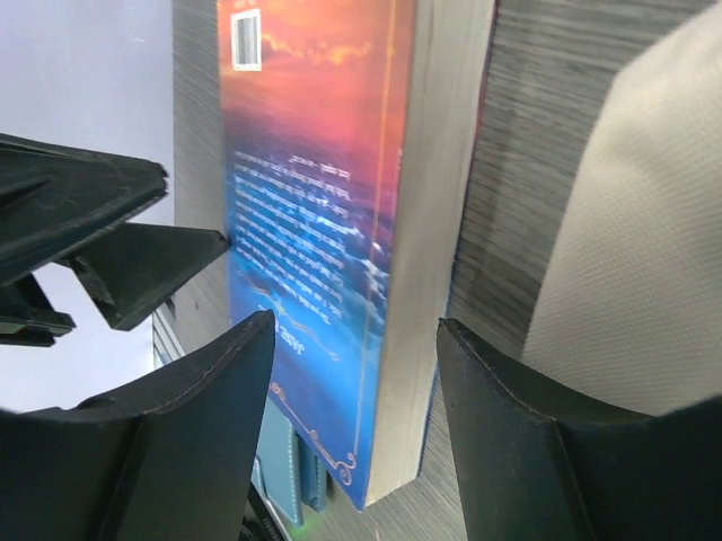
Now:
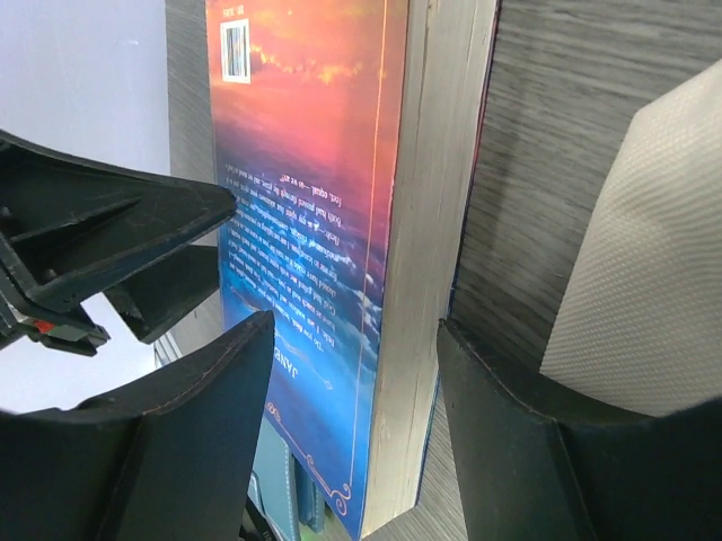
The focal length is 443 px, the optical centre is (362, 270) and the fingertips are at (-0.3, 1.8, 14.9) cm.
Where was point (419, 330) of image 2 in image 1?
[422, 300]
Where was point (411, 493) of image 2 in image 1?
[413, 463]
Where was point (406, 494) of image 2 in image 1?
[409, 464]
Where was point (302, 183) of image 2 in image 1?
[311, 161]
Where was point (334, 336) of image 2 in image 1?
[341, 307]
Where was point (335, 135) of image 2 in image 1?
[344, 113]
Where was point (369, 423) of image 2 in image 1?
[375, 389]
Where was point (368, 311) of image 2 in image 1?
[375, 278]
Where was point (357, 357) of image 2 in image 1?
[363, 326]
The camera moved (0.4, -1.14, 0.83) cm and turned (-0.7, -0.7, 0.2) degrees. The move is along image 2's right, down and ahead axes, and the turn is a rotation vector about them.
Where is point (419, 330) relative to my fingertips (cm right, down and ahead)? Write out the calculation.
Match in image 1: (422, 300)
Lens distortion: small
Corrected for the turn = (422, 300) rotated by (0.7, 0.7, -0.2) degrees = (428, 294)
Parallax in y = 294 - 330 = -36 px
Pixels from centre = 294 - 270 = 24 px
Depth = (focal length × move down - pixels from centre × move ahead) / parallax = (443 × (-1.14) - 24 × 0.83) / (-36) = (-505.02 - 19.92) / (-36) = -524.94 / (-36) = 14.6 cm
Right of the camera = (x - centre x) × depth / focal length = (419 - 362) × 14.6 / 443 = 1.9 cm
Down from the camera = (y - centre y) × depth / focal length = (330 - 270) × 14.6 / 443 = 2.0 cm
Offset = (right, down, depth) - fingertips = (1.9, 2.0, 14.6) - (-0.3, 1.8, 14.9) = (2.2, 0.2, -0.3) cm
Is that point where the fingertips would close? maybe
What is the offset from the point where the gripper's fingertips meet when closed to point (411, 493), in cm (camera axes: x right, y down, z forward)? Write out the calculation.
Match in image 1: (413, 463)
Lens distortion: small
Corrected for the turn = (413, 463) rotated by (0.7, 0.7, -0.2) degrees = (419, 457)
Parallax in y = 457 - 493 = -36 px
Pixels from centre = 457 - 270 = 187 px
Depth = (focal length × move down - pixels from centre × move ahead) / parallax = (443 × (-1.14) - 187 × 0.83) / (-36) = (-505.02 - 155.21) / (-36) = -660.23 / (-36) = 18.3 cm
Right of the camera = (x - centre x) × depth / focal length = (411 - 362) × 18.3 / 443 = 2.0 cm
Down from the camera = (y - centre y) × depth / focal length = (493 - 270) × 18.3 / 443 = 9.2 cm
Offset = (right, down, depth) - fingertips = (2.0, 9.2, 18.3) - (-0.3, 1.8, 14.9) = (2.3, 7.4, 3.4) cm
Is that point where the fingertips would close? no
